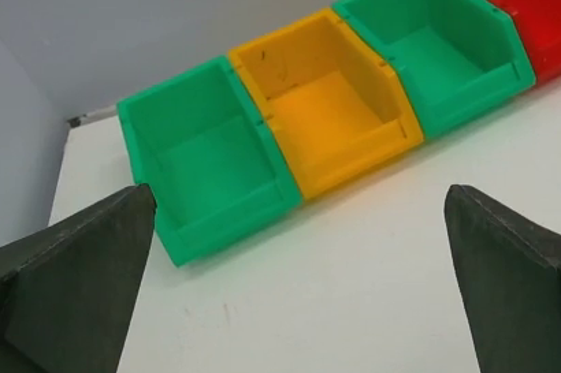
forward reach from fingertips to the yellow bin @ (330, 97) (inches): 12
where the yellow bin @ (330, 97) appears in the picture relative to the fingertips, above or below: above
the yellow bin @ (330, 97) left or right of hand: right
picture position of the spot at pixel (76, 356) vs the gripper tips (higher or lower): lower
